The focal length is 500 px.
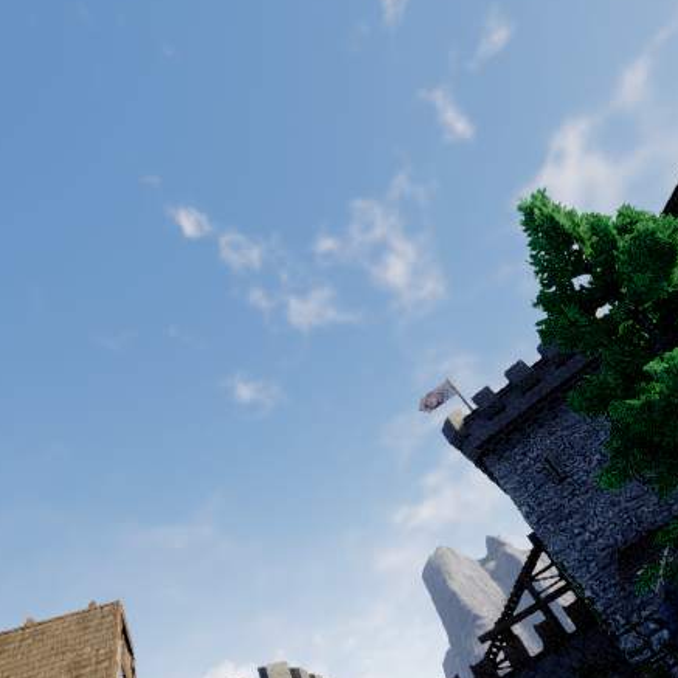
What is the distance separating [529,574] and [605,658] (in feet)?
21.4

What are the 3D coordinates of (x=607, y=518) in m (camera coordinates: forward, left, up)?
(23.47, -13.39, -9.06)

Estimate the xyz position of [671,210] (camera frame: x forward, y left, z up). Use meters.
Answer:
(11.83, -8.01, 3.03)

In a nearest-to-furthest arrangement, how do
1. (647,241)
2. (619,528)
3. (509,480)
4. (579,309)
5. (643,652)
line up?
(647,241), (579,309), (643,652), (619,528), (509,480)

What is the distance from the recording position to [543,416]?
28.1m

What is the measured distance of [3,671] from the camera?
1130 centimetres

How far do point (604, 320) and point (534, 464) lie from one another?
2102 cm

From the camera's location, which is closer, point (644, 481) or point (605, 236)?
point (605, 236)

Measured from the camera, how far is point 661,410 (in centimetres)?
656

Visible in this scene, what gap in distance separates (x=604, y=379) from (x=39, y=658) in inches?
547

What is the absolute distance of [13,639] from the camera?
12.4m

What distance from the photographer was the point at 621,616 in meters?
21.1

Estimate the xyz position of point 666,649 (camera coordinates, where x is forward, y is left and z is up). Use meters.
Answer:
(19.61, -14.01, -13.33)

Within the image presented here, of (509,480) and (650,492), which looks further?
(509,480)

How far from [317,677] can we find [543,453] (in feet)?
68.9

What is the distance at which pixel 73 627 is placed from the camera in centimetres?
1269

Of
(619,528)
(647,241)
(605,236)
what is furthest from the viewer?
(619,528)

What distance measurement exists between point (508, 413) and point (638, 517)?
861 centimetres

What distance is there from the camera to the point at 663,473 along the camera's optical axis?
796 centimetres

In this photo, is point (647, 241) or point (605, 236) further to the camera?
point (605, 236)

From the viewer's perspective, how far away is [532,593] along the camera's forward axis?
26524 millimetres

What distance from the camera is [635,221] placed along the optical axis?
871 centimetres

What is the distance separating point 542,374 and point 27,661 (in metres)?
26.8
